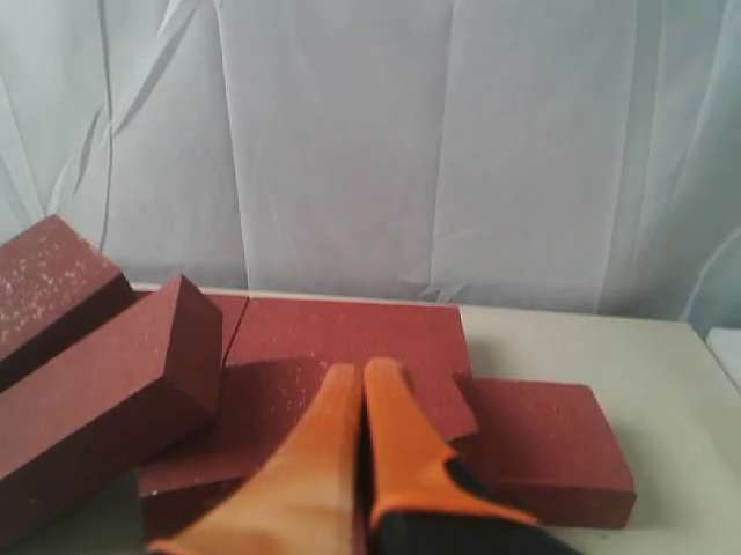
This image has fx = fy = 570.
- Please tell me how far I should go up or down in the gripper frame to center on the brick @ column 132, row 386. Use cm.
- The gripper's vertical error to the brick @ column 132, row 386, expressed in its own frame, is 13.2 centimeters down.
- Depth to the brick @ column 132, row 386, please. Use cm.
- The brick @ column 132, row 386 appears at a camera distance of 35.9 centimeters.
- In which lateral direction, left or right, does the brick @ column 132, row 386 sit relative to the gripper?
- Horizontally, the brick @ column 132, row 386 is offset from the gripper to the left.
